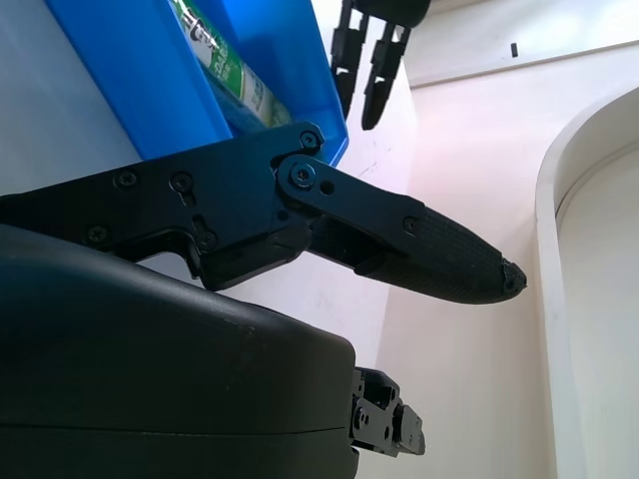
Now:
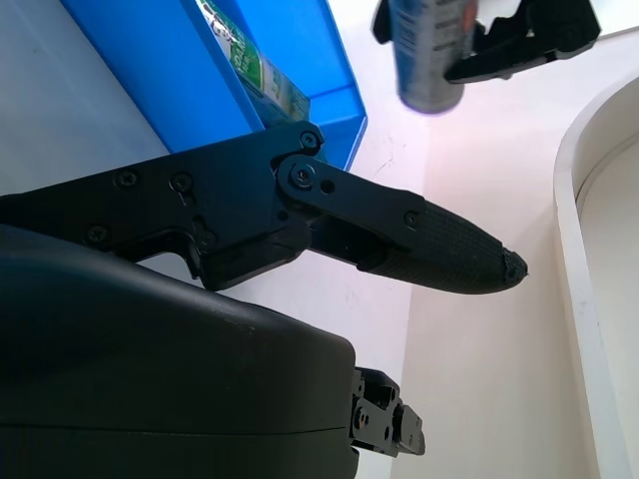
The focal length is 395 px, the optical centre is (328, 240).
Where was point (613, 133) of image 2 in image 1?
[595, 148]
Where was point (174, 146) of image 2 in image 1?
[147, 153]
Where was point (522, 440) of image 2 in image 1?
[490, 447]
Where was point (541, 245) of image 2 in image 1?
[520, 254]
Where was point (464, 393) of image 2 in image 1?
[437, 398]
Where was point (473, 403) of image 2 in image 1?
[445, 408]
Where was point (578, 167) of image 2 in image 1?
[559, 180]
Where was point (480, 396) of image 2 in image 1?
[452, 402]
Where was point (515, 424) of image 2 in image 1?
[485, 431]
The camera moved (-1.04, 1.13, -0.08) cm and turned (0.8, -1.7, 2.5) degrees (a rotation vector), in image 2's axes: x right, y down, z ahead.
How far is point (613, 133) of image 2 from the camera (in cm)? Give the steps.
Same point in image 1: (595, 148)
Lens distortion: small
Without the rotation = (595, 148) rotated by (-0.8, 1.7, -2.5) degrees = (607, 140)
Disparity in y = 140 - 133 = 7 px, too small to triangulate
Estimated depth ≈ 60.5 cm
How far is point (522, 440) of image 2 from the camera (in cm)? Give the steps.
Same point in image 1: (490, 447)
Lens distortion: small
Without the rotation = (490, 447) rotated by (-0.8, 1.7, -2.5) degrees = (514, 449)
Disparity in y = 449 - 440 = 9 px, too small to triangulate
Estimated depth ≈ 51.4 cm
